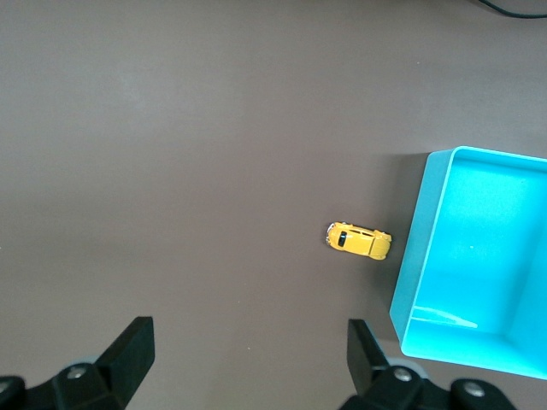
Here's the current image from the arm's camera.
Would you say the car is wider than 10 cm? Yes or no?
=> No
What is the true length of the car, not its size in pixels? Reply in plain English.
=> Roughly 10.8 cm.
How much distance separates the camera from the bin? Reply in plain English.
=> I'd say 57.4 cm.
